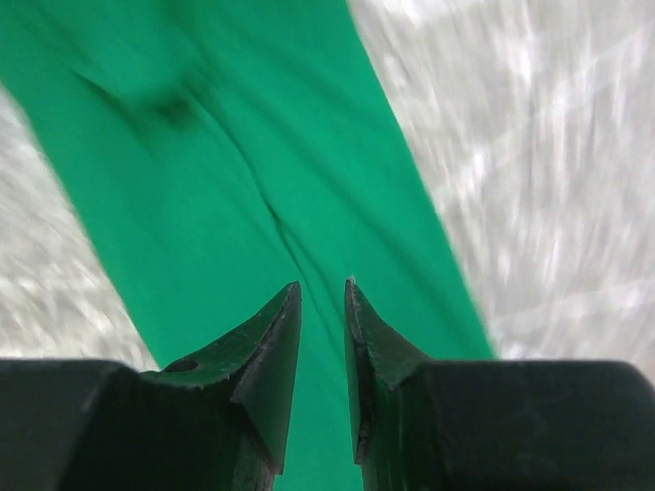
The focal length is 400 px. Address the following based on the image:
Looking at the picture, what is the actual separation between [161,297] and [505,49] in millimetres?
282

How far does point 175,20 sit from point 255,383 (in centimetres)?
22.5

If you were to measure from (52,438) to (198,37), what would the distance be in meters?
0.247

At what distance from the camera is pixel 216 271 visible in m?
0.254

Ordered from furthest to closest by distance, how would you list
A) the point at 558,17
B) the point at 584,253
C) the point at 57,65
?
the point at 584,253 > the point at 558,17 > the point at 57,65

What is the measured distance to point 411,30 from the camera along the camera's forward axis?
26.0 cm

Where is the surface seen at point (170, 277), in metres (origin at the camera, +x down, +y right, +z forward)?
(0.021, -0.102, 0.249)

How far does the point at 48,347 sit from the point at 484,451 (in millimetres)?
288

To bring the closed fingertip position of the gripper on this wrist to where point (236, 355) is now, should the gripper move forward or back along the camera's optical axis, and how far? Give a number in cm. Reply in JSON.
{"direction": "back", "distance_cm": 6.6}

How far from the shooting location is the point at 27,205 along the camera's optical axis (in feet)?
0.751

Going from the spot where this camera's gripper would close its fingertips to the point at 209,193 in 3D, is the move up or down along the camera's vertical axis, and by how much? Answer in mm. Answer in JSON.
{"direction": "up", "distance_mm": 49}

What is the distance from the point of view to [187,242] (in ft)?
0.810

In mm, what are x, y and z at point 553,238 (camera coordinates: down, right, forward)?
(-4, 167, 308)

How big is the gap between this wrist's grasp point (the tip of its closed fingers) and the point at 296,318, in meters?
0.013

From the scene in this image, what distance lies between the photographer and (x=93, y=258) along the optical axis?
0.241m

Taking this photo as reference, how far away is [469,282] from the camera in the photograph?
0.298 m

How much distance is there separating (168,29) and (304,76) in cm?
8.1

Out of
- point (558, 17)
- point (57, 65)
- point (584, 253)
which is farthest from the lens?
point (584, 253)

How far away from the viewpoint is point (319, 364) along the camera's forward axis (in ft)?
0.915

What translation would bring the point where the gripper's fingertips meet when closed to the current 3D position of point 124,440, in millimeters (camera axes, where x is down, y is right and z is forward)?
(1, -15, -110)

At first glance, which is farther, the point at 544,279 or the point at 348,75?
the point at 544,279

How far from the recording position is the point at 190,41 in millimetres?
229

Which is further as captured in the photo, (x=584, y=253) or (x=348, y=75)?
(x=584, y=253)

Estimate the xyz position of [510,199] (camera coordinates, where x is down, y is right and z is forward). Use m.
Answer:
(-0.032, 0.128, 0.294)

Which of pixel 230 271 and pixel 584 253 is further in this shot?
pixel 584 253

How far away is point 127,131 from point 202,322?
123 mm

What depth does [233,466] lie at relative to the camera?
0.071 metres
